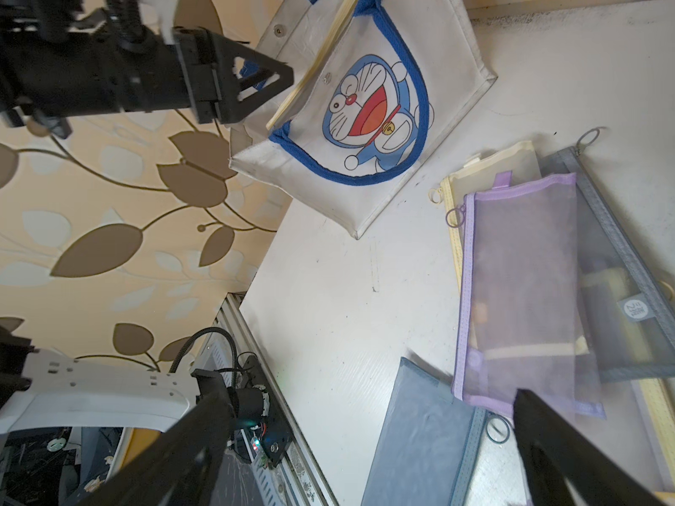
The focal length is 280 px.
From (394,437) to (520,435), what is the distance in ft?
1.09

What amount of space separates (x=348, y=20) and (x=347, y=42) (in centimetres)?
2.2

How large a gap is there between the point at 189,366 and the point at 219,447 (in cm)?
89.0

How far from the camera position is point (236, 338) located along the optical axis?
28.74 inches

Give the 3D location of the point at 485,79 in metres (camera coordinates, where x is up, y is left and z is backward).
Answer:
(0.238, -0.219, -0.396)

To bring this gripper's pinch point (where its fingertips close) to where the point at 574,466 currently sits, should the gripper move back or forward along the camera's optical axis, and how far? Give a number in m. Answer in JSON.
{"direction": "back", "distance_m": 0.031}

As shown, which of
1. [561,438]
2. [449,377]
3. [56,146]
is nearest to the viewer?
[561,438]

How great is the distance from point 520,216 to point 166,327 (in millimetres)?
822

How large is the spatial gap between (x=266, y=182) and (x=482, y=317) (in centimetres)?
31.4

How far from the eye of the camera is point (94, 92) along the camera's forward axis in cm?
26.5

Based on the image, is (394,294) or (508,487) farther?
(394,294)

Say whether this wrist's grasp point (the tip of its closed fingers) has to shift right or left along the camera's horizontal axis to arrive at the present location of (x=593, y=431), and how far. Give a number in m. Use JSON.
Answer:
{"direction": "right", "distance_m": 0.222}

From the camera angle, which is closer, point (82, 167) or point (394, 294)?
point (394, 294)

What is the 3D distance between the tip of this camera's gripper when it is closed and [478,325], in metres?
0.29

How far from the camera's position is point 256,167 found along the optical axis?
1.177 feet

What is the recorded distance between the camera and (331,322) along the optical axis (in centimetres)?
51.2

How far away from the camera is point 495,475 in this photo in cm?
28.4

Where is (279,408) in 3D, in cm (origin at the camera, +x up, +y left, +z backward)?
(-27.0, 10.4, -54.4)

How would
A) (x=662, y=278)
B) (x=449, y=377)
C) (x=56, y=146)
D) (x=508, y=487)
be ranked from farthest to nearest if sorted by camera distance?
(x=56, y=146)
(x=449, y=377)
(x=508, y=487)
(x=662, y=278)

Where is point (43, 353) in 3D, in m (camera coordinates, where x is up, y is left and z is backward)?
(-0.110, 0.342, -0.370)

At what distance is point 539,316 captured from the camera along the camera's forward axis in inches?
11.31

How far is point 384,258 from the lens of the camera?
462 millimetres

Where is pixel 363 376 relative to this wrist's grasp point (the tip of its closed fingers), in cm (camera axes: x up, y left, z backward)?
(-12.7, -3.2, -33.8)

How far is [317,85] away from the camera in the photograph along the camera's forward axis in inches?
12.33

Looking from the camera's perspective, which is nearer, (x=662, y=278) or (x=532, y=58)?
(x=662, y=278)

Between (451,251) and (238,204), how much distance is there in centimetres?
53.9

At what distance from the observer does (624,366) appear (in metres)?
0.23
